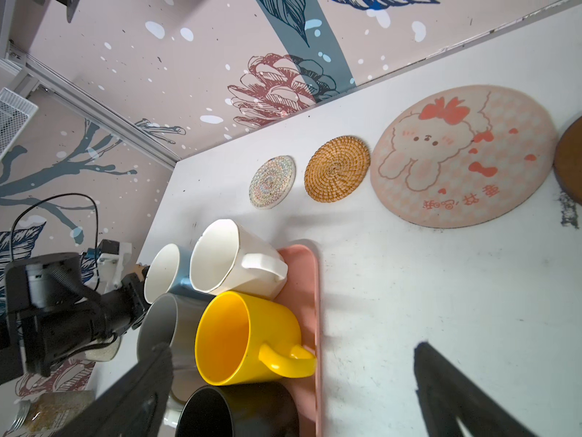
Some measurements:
The estimated depth of the point at x=186, y=58 from the camera is 0.490 m.
Looking at the point at x=78, y=37 and the point at x=128, y=222, the camera sits closer to the point at x=78, y=37.
The segment joining the point at x=108, y=125 and the point at x=98, y=62 has a length of 0.185 m.
